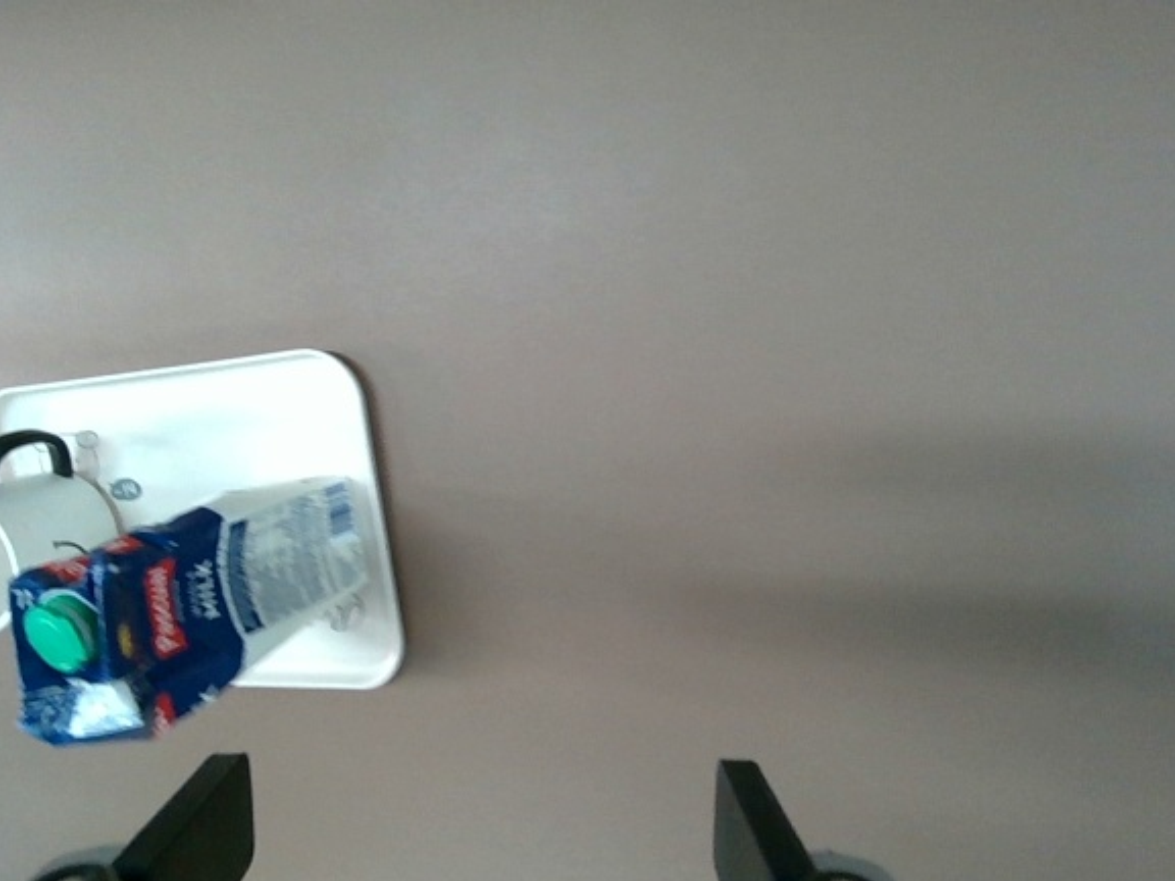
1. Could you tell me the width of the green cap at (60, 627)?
0.031 m
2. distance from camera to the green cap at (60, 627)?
0.323 m
